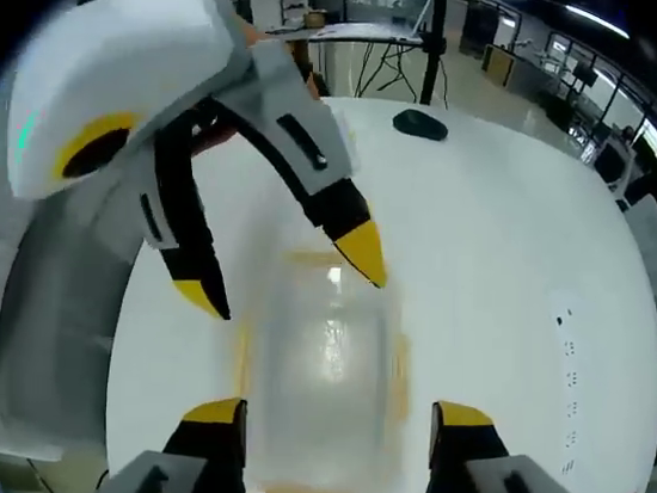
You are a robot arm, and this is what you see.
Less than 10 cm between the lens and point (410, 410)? No.
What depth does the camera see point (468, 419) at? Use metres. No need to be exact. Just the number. 0.07
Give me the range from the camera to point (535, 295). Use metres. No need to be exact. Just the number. 0.24
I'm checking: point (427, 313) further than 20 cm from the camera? Yes.
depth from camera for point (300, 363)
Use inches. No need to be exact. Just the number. 8
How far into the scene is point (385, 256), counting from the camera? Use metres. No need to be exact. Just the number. 0.28
